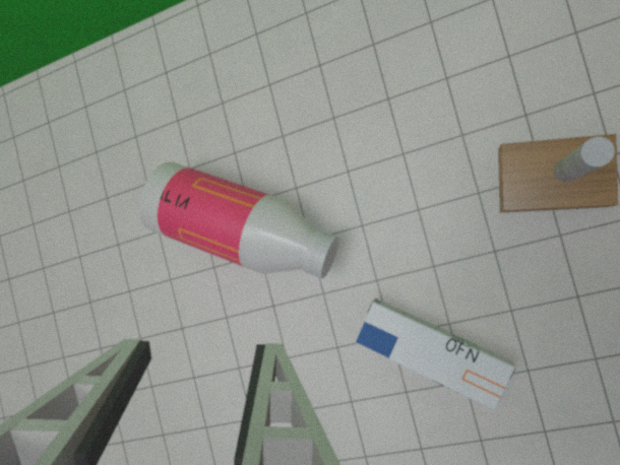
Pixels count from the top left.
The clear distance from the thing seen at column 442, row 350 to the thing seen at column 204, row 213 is 3.5 cm.
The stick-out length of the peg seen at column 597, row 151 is 5.6 cm.
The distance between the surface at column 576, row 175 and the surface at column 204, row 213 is 22.0 cm.
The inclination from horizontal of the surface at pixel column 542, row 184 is 0°.
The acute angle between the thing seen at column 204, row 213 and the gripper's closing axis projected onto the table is 17°.
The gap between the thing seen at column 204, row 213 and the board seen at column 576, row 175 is 10.4 cm.
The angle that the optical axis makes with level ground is 74°.
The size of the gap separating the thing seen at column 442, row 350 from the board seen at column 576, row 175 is 8.5 cm.
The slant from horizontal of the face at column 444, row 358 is 0°.
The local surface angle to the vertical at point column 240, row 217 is 75°.
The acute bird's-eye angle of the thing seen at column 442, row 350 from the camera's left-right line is 23°.
